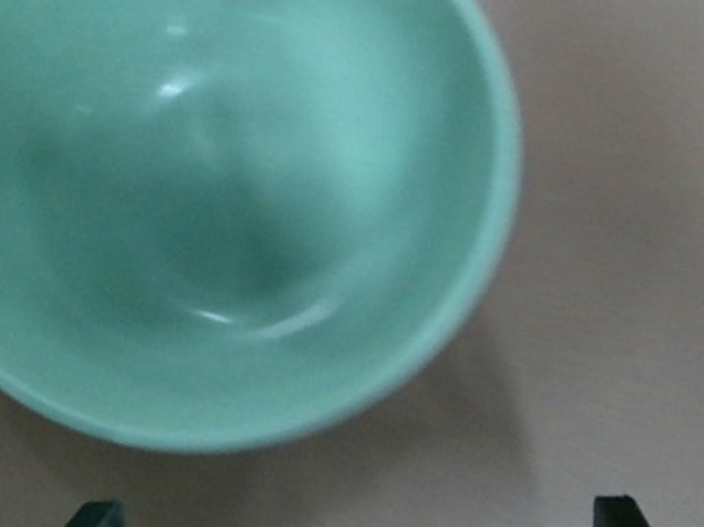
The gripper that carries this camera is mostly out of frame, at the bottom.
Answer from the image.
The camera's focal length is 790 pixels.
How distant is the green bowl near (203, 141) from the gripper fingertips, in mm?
110
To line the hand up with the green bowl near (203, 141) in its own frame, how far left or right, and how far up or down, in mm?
left by 47, then up by 75
